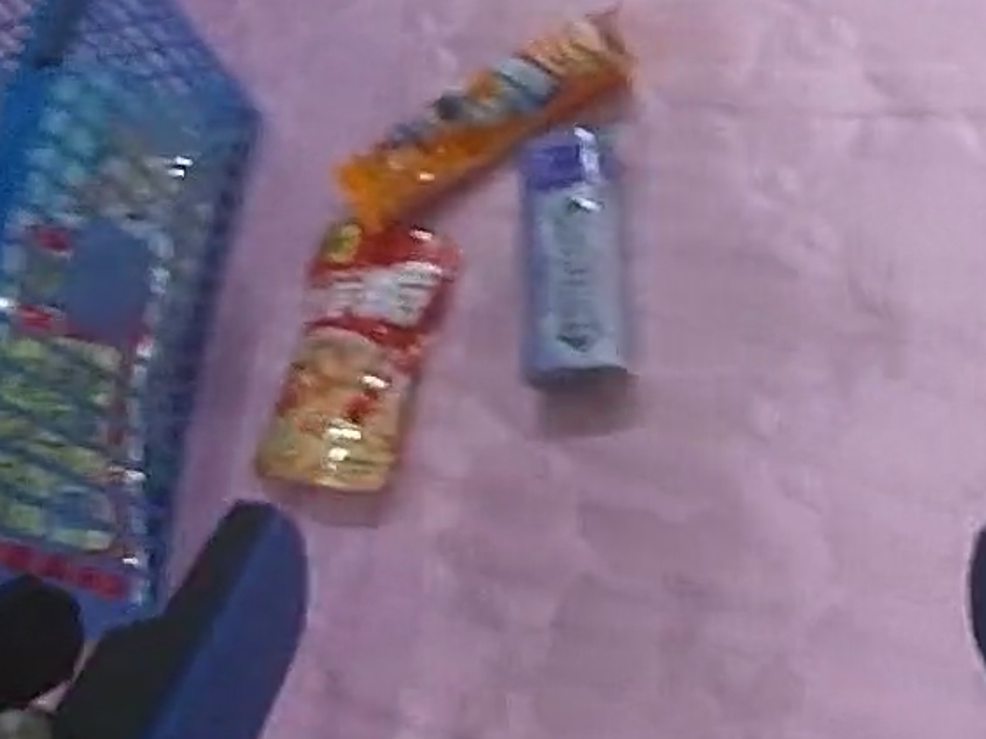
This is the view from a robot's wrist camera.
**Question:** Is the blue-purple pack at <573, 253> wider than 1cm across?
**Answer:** yes

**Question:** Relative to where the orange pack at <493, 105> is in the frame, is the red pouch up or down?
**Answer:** down

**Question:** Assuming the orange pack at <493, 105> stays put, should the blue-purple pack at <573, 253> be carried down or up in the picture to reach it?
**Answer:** up

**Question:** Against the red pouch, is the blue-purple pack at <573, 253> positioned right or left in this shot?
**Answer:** right

